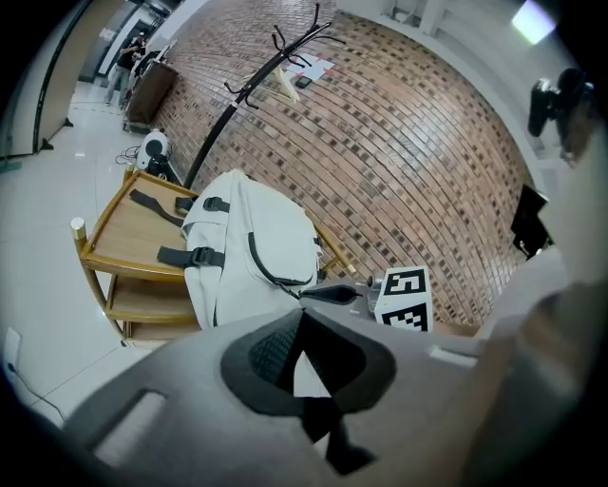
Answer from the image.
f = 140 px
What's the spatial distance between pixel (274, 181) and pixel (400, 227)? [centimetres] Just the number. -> 83.5
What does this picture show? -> A fisheye view from a gripper shows a pale backpack beside a wooden shelf unit, with a dark coat stand and a brick-patterned surface beyond.
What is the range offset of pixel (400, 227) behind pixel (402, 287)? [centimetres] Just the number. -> 60.2
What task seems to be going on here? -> The gripper seems to be handling a backpack, perhaps to move it or hang it up.
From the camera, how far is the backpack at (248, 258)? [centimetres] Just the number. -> 26.9
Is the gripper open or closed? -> It's hard to tell for sure, but the fingers seem to come together at their tips, so it looks closed or nearly closed.
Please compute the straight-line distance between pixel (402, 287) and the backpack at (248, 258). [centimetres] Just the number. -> 25.7
